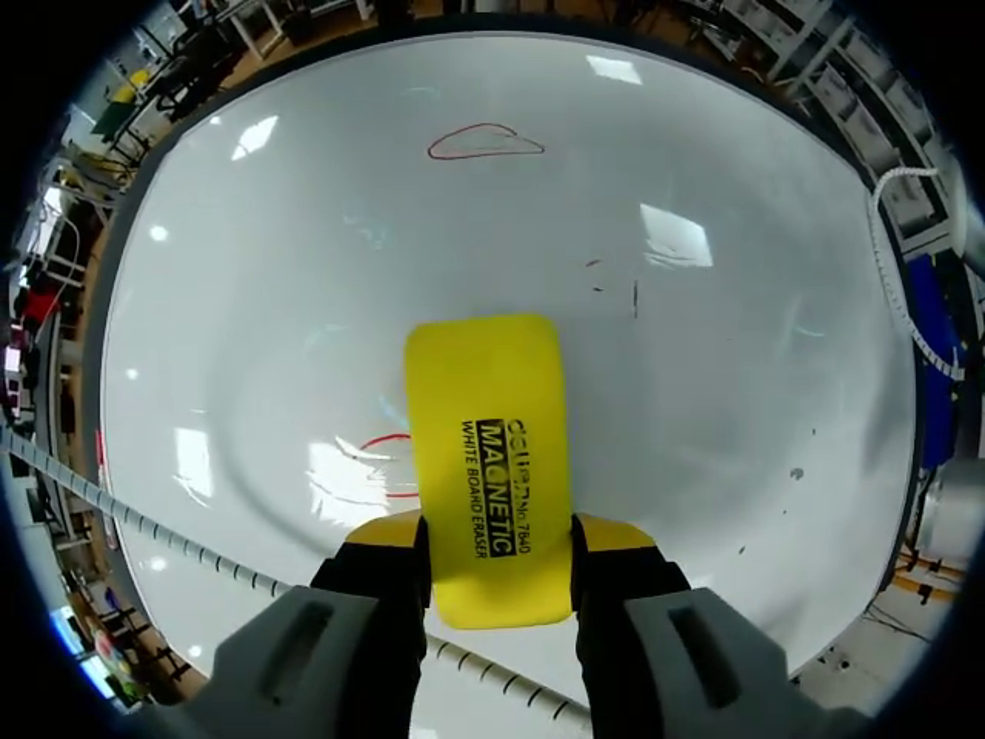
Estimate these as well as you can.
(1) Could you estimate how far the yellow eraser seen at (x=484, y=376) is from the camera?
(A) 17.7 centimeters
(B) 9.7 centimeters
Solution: (B) 9.7 centimeters
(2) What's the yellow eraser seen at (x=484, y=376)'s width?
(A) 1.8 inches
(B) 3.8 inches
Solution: (A) 1.8 inches
